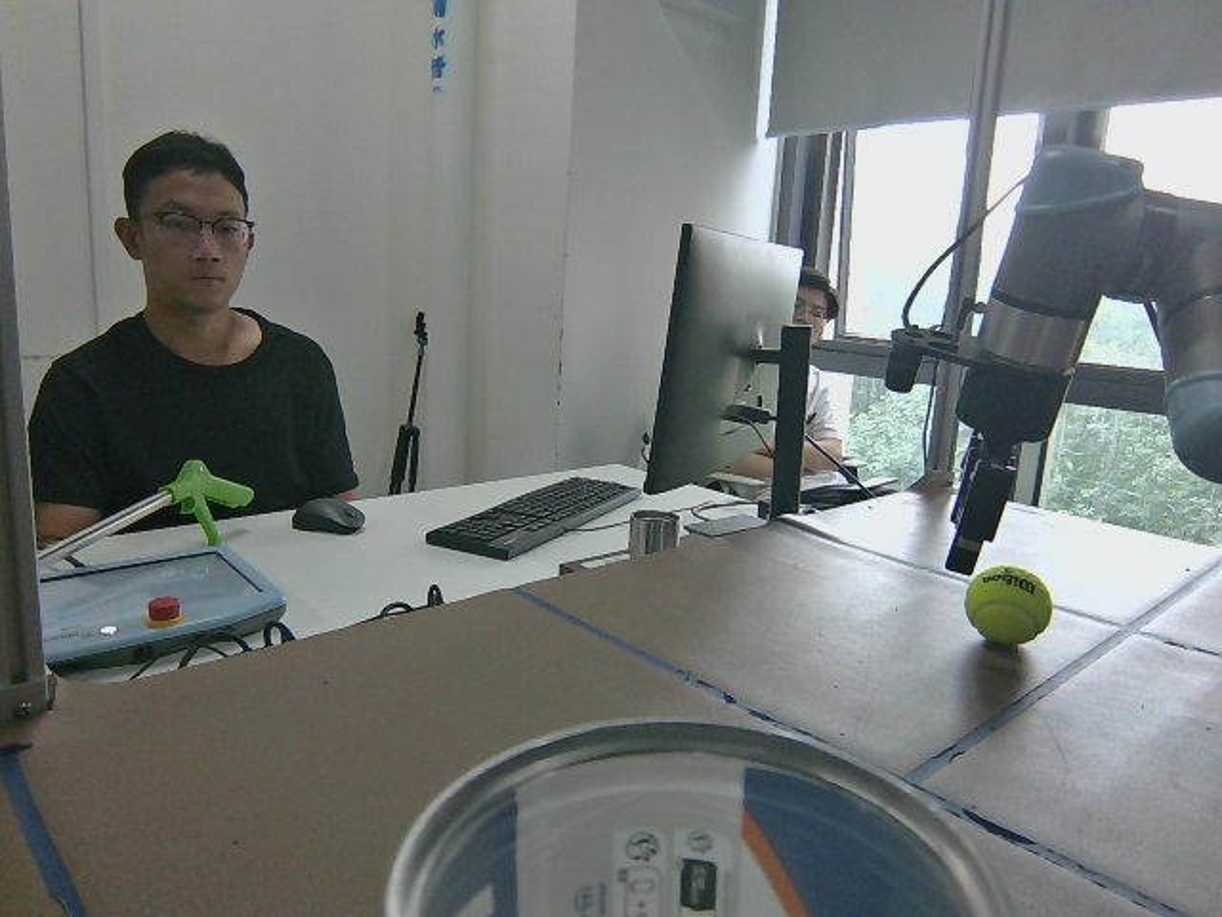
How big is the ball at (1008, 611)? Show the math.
Physical size ≈ 6.5 cm
Endpoints: (1008, 566), (1008, 644)
Apparent size = 644 - 566 = 78 px
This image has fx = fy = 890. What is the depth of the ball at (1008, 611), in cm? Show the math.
Depth = focal length × physical size / apparent size = 890 × 6.5 / 78 = 74.2 cm
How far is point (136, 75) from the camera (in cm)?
199.0
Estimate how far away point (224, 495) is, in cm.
118.6
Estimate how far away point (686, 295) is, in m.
0.998
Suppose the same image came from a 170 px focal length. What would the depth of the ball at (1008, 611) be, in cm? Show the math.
Depth = focal length × physical size / apparent size = 170 × 6.5 / 78 = 14.2 cm
